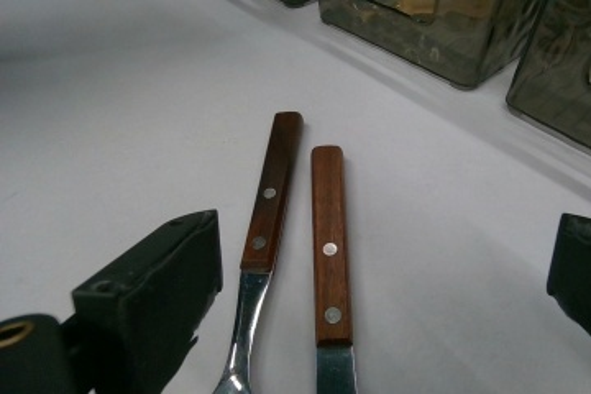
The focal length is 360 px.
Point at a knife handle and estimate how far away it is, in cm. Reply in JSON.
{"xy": [265, 233], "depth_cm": 15.0}
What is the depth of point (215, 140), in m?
0.203
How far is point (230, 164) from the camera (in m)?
0.190
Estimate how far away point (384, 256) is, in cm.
15.0
